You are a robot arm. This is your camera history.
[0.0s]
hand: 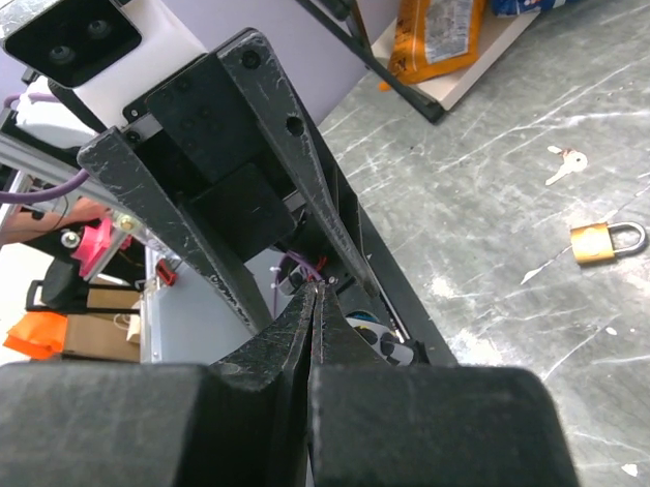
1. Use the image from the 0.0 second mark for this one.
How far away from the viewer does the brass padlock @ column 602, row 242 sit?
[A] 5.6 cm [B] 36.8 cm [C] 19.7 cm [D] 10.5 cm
B
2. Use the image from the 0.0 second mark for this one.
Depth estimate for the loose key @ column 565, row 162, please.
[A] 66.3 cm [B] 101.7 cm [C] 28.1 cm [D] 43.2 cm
D
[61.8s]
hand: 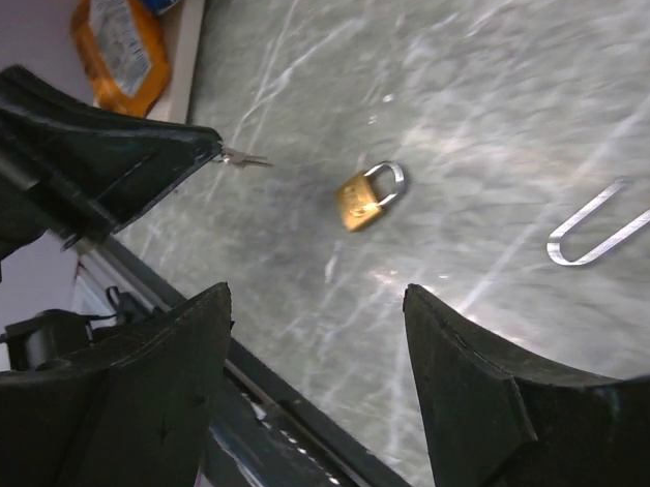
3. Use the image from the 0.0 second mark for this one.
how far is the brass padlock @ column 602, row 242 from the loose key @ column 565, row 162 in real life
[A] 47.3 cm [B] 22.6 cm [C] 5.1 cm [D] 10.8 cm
D
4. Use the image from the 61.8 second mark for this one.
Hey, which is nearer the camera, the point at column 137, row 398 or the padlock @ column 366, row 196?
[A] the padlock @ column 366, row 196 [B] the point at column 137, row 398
B
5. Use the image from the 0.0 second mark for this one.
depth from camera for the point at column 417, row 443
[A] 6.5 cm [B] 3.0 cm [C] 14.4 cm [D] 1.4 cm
B
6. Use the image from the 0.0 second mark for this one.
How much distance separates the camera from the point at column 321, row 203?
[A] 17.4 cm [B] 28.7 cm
A
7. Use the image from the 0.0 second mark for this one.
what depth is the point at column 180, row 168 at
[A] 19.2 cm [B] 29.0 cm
A
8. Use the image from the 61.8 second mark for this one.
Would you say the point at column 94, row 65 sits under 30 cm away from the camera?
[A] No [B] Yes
A
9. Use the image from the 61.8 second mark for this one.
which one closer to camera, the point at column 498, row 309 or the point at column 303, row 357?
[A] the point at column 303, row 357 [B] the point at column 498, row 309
B
